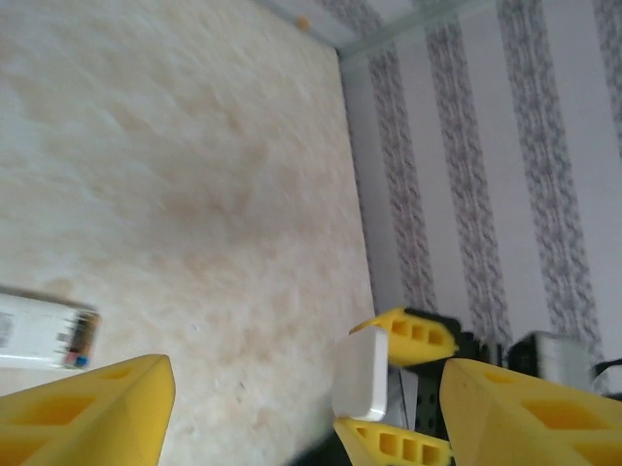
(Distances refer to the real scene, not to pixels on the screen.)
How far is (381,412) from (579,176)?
63.7 cm

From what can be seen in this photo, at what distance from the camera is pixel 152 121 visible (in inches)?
17.13

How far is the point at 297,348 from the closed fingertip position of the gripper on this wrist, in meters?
0.51

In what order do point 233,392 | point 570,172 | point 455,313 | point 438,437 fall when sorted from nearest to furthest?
point 438,437 → point 233,392 → point 570,172 → point 455,313

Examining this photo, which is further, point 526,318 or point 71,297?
point 526,318

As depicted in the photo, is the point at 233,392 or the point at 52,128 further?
the point at 233,392

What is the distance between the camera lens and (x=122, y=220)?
0.39m

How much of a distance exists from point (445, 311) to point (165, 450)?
586 millimetres

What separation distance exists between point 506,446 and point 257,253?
1.596 ft

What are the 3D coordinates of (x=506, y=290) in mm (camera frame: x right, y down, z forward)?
(379, 102, 712)

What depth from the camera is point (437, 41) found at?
2.521ft

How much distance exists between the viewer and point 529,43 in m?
0.67

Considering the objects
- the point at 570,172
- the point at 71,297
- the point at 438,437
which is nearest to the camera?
the point at 438,437

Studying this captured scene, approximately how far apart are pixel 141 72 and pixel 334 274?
1.439 ft

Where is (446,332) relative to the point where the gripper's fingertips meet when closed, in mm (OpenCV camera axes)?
(91, 28, 153)

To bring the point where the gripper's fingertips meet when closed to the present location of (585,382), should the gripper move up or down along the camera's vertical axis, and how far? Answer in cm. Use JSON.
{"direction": "down", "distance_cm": 3.4}

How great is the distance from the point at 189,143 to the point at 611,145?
657mm

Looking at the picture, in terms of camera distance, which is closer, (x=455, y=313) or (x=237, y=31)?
(x=237, y=31)

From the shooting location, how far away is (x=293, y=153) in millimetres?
645

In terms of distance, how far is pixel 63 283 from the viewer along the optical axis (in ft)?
1.11

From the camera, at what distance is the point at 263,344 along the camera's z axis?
52.7 cm

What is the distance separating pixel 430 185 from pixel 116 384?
0.79 m

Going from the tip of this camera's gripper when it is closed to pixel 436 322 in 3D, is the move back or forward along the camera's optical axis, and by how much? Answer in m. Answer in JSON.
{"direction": "forward", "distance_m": 0.156}

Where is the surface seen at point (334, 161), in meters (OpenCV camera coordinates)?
(0.059, -0.147, 0.752)

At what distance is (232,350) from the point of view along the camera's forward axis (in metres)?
0.48

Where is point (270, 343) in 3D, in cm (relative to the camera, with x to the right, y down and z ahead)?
(-4.8, 15.1, 53.8)

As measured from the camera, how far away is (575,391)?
73 millimetres
